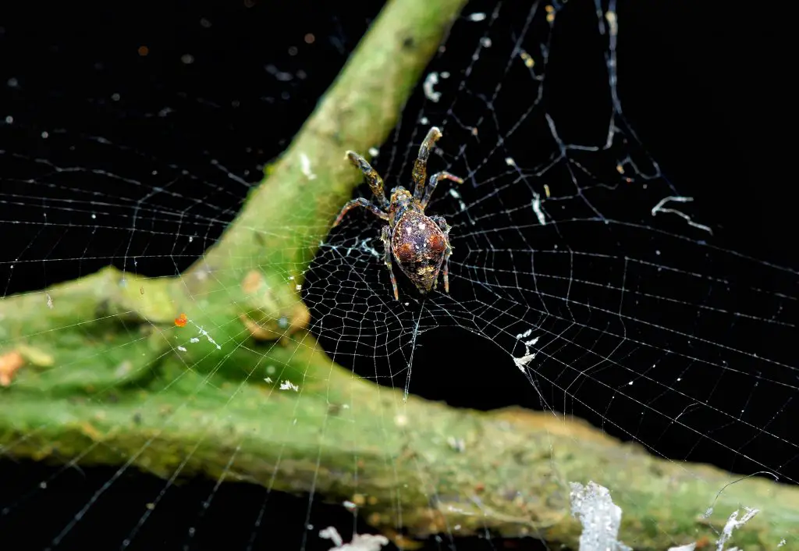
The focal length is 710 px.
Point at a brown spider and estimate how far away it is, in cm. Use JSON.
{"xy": [410, 221], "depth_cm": 5.4}
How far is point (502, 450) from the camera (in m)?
0.041
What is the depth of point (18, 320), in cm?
4.0
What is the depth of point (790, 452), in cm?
5.1
